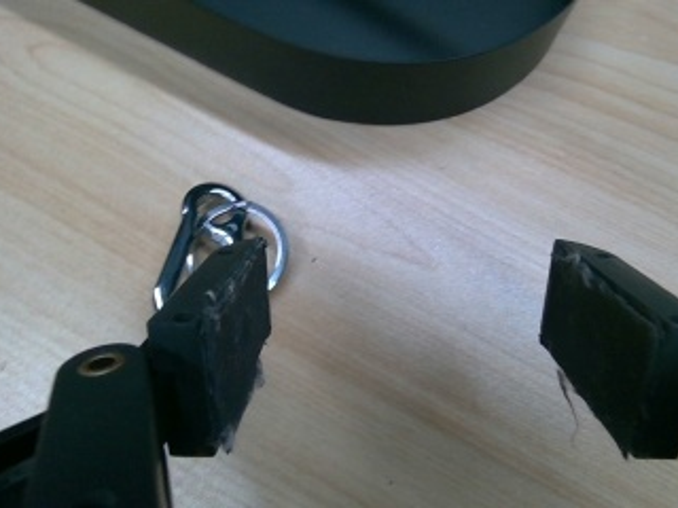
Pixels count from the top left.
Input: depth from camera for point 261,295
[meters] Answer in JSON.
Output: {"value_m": 0.092}
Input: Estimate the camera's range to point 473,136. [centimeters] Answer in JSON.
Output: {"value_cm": 15.3}
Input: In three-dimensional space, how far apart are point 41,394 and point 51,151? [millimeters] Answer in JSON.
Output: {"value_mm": 74}
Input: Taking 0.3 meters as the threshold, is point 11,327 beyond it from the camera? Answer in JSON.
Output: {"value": false}
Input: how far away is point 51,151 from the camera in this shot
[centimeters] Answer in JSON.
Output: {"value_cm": 15.0}
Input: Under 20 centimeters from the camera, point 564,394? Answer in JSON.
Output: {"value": true}
